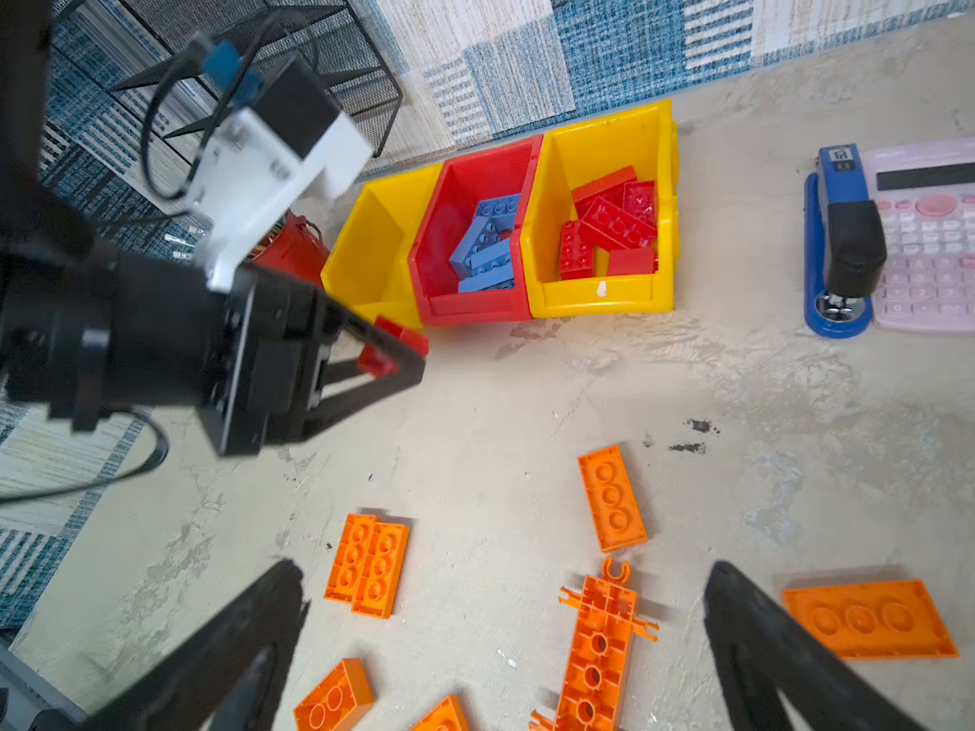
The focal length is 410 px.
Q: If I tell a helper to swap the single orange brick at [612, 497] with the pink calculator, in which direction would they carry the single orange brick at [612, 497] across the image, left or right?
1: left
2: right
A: 2
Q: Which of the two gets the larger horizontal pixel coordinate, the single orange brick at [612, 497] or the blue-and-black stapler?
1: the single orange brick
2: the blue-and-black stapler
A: 2
